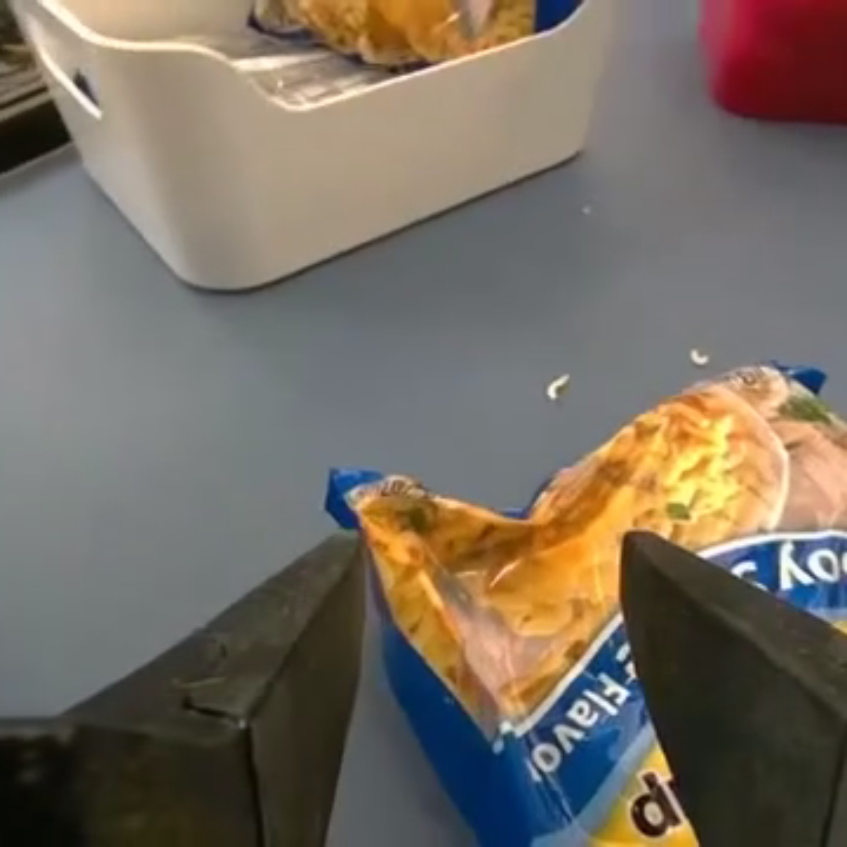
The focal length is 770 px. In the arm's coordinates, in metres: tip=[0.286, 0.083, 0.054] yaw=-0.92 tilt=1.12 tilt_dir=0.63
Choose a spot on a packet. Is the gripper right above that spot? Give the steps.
Packet: pixel (735, 471)
Going straight down, the gripper lands at: (480, 660)
Offset right in the image ≈ 0.054 m
Offset up in the image ≈ 0.039 m
Image right, in the arm's axes = (cos(yaw), sin(yaw)) = (cos(-0.92), sin(-0.92)) = (0.606, -0.796)
Image up, in the arm's axes = (-sin(yaw), cos(yaw)) = (0.796, 0.606)
Move = offset right × image right + offset up × image up = 0.054 × (0.606, -0.796) + 0.039 × (0.796, 0.606) = (0.064, -0.019) m
Goal = tip + move = (0.286, 0.083) + (0.064, -0.019) = (0.350, 0.064) m
Distance to move = √(0.064² + (-0.019)²) = 0.067 m
Lined up (within 0.02 m)? 0.067 ≥ 0.02, so no
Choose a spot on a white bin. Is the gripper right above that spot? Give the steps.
White bin: pixel (259, 184)
Going straight down, the gripper lands at: (480, 660)
Offset right in the image ≈ -0.058 m
Offset up in the image ≈ 0.142 m
Image right, in the arm's axes = (cos(yaw), sin(yaw)) = (cos(-0.92), sin(-0.92)) = (0.606, -0.796)
Image up, in the arm's axes = (-sin(yaw), cos(yaw)) = (0.796, 0.606)
Move = offset right × image right + offset up × image up = -0.058 × (0.606, -0.796) + 0.142 × (0.796, 0.606) = (0.078, 0.132) m
Goal = tip + move = (0.286, 0.083) + (0.078, 0.132) = (0.364, 0.215) m
Distance to move = √(0.078² + 0.132²) = 0.153 m
Lined up (within 0.02 m)? 0.153 ≥ 0.02, so no
